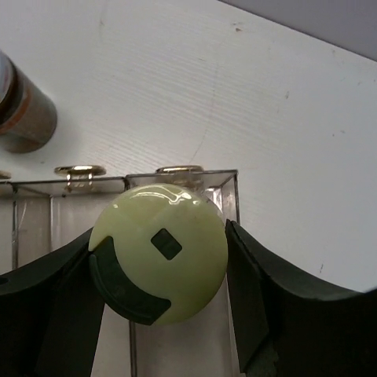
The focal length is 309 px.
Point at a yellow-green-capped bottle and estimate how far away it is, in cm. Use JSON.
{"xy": [159, 253], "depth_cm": 10.7}
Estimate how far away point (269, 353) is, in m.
0.07
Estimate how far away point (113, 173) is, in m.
0.28
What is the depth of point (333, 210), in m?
0.28
